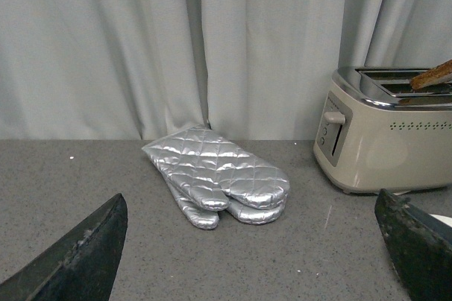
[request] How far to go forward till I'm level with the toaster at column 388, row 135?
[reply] 31.5 centimeters.
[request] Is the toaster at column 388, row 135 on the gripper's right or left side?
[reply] Right.
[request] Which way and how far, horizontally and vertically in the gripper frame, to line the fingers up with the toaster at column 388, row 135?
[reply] Right 24.5 centimeters and down 14.3 centimeters.
